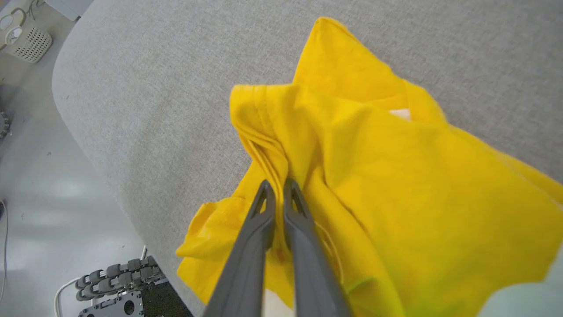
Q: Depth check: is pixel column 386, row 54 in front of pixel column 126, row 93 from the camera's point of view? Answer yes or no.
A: yes
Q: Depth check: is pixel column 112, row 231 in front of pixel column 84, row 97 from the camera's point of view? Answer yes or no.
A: no
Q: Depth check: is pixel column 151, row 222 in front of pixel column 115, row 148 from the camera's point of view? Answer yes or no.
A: yes
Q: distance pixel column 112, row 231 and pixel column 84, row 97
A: 0.646 m or so.
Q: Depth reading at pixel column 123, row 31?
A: I'd say 0.234 m.
